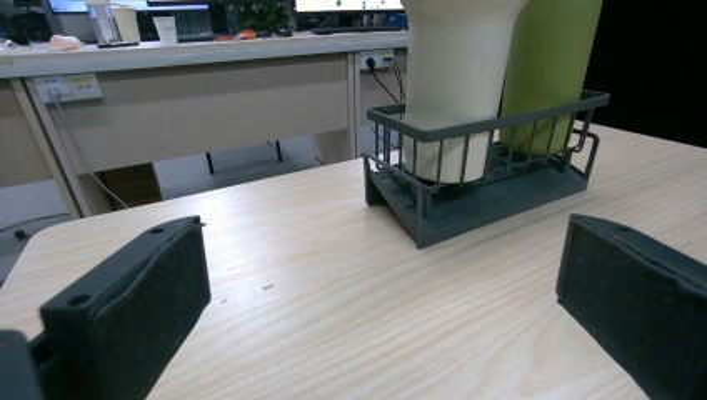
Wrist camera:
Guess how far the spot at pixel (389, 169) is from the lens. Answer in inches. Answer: Its depth is about 13.2 in.
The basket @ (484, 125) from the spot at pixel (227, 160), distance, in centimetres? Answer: roughly 224.7 cm
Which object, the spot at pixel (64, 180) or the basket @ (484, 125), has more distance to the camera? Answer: It's the spot at pixel (64, 180).
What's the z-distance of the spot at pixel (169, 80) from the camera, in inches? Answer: 52.7 in from the camera.
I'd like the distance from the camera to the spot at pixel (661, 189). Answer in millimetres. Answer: 401 mm from the camera.
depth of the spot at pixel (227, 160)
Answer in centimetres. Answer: Around 233.1 cm.
